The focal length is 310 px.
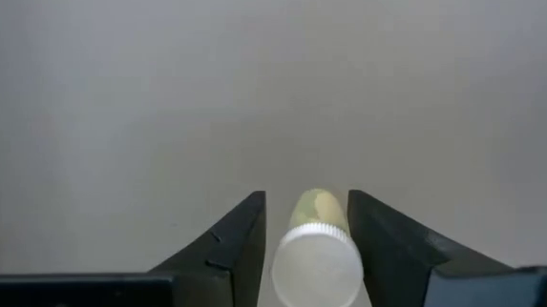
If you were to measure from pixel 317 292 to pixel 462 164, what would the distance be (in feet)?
0.345

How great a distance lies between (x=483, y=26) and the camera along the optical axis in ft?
0.459

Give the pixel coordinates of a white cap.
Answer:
(314,265)

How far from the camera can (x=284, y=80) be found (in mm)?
149

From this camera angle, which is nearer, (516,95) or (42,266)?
(516,95)

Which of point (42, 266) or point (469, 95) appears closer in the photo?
point (469, 95)

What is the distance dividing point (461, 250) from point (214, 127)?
0.118 metres

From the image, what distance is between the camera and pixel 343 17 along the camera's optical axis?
144 mm

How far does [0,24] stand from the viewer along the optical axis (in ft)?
0.513

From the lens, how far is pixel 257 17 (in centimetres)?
14.7

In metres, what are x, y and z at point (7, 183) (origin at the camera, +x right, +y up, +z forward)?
(-0.135, -0.015, 0.160)

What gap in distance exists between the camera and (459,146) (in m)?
0.146

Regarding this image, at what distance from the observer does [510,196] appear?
147 millimetres

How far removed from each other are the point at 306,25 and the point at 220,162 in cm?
7.8

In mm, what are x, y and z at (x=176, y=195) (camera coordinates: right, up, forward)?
(-49, -21, 159)

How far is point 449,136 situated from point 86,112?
7.00 inches

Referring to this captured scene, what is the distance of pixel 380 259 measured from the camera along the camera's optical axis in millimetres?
83
